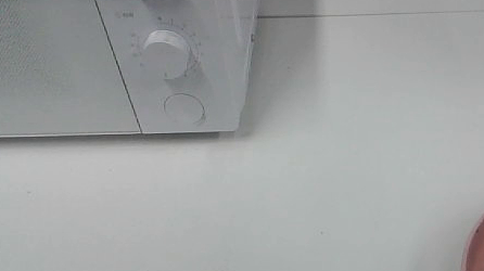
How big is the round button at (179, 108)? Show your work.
Real size ≈ 3.1 cm
Edge pixels: (164, 108), (203, 108)
Size in pixels = 203 - 164 = 39 px
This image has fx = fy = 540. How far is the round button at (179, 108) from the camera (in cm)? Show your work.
Distance from the camera = focal length × real size / size in pixels = 540 × 3.1 / 39 = 42.9 cm
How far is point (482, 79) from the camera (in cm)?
53.1
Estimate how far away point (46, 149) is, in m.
0.481
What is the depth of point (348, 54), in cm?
56.9
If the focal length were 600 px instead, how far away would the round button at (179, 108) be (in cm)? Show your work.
Distance from the camera = focal length × real size / size in pixels = 600 × 3.1 / 39 = 47.7 cm
